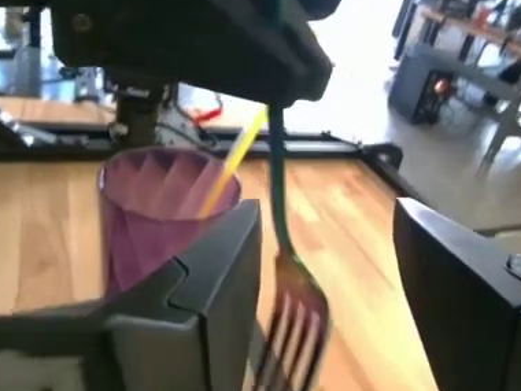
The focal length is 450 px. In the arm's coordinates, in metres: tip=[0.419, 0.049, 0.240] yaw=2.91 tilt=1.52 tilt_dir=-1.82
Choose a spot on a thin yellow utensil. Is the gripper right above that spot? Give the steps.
Thin yellow utensil: pixel (250, 131)
Spot straight below the gripper: below the picture
Offset right in the picture ≈ -0.031 m
Offset up in the picture ≈ 0.187 m
Picture right, in the arm's axes = (cos(yaw), sin(yaw)) = (cos(2.91), sin(2.91)) = (-0.973, 0.230)
Picture up, in the arm's axes = (-sin(yaw), cos(yaw)) = (-0.230, -0.973)
Move = offset right * picture right + offset up * picture up = -0.031 * (-0.973, 0.230) + 0.187 * (-0.230, -0.973) = (-0.013, -0.189) m
New position = tip + move = (0.419, 0.049) + (-0.013, -0.189) = (0.406, -0.140) m
Length of the move = sqrt((-0.013)^2 + (-0.189)^2) = 0.189 m
Lined up (within 0.02 m)? 0.189 >= 0.02, so no
